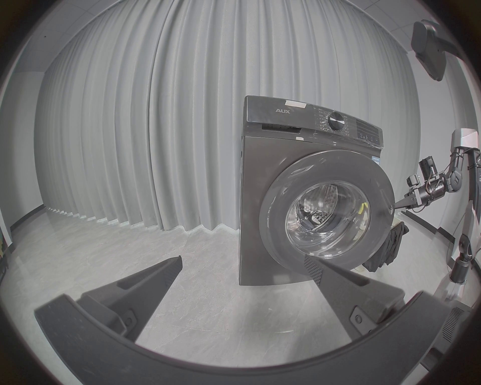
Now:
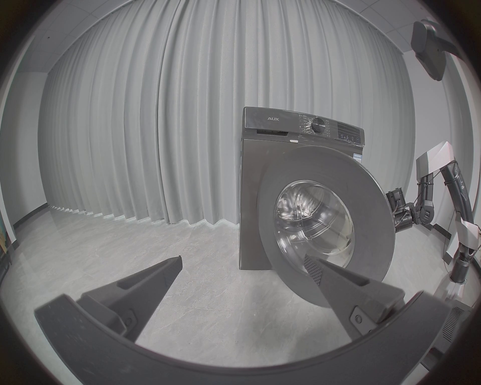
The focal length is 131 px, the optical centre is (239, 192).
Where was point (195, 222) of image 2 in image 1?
[191, 229]
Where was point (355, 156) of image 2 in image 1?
[373, 158]
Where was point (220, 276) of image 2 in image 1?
[217, 292]
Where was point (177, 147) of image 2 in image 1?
[171, 146]
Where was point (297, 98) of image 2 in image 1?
[303, 93]
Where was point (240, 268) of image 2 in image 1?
[240, 283]
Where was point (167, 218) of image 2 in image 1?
[160, 224]
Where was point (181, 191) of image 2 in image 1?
[175, 194]
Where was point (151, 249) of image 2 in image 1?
[144, 259]
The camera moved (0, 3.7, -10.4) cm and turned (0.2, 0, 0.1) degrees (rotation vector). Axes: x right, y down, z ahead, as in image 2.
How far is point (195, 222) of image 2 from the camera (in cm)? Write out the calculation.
Match in image 1: (191, 229)
Lens distortion: small
With the camera's turn undone = (191, 229) rotated by (-0.2, 0, -0.1) degrees = (191, 230)
Parallax in y = 230 - 222 = 8 px, too small to triangulate
Depth ≈ 118.6 cm
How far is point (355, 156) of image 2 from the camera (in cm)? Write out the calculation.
Match in image 1: (373, 158)
Lens distortion: too large to triangulate
Depth ≈ 48.5 cm
